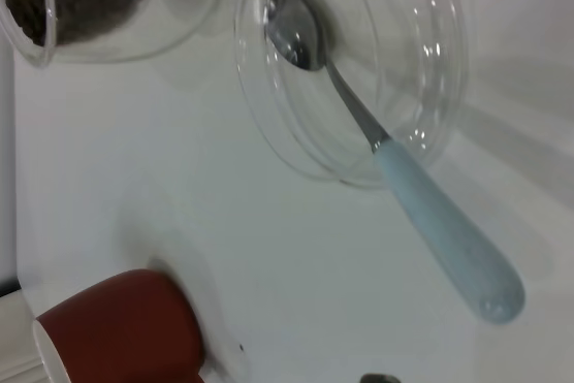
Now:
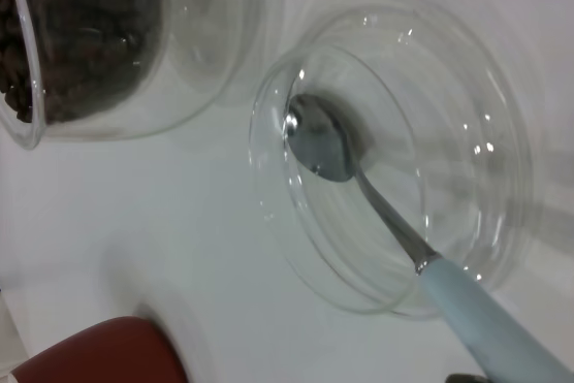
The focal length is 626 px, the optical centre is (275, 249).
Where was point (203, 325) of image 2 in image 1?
[209, 263]
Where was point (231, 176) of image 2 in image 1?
[225, 106]
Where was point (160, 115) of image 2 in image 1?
[160, 64]
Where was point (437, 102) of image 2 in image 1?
out of view
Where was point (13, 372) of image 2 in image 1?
[38, 319]
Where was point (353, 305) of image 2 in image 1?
[335, 201]
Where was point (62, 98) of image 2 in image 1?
[71, 14]
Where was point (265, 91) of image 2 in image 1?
[249, 15]
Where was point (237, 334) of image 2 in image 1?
[239, 263]
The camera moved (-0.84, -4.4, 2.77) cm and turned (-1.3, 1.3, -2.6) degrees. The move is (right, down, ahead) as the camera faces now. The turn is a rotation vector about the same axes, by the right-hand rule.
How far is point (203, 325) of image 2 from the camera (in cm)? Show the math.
Same point in image 1: (209, 263)
Lens distortion: small
Without the rotation = (209, 263) rotated by (1.3, -1.3, 2.6) degrees = (194, 245)
Disparity in y = 245 - 325 = -80 px
Pixels from centre = 245 - 249 = -4 px
Depth = (focal length * move down - pixels from centre * move ahead) / disparity = (626 * (-4.4) - (-4) * 2.77) / (-80) = (-2754.4 - (-11.08)) / (-80) = -2743.32 / (-80) = 34.3 cm
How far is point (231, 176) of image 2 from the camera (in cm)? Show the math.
Same point in image 1: (225, 106)
Lens distortion: small
Without the rotation = (225, 106) rotated by (1.3, -1.3, 2.6) degrees = (217, 88)
Disparity in y = 88 - 176 = -88 px
Pixels from centre = 88 - 249 = -161 px
Depth = (focal length * move down - pixels from centre * move ahead) / disparity = (626 * (-4.4) - (-161) * 2.77) / (-88) = (-2754.4 - (-445.97)) / (-88) = -2308.43 / (-88) = 26.2 cm
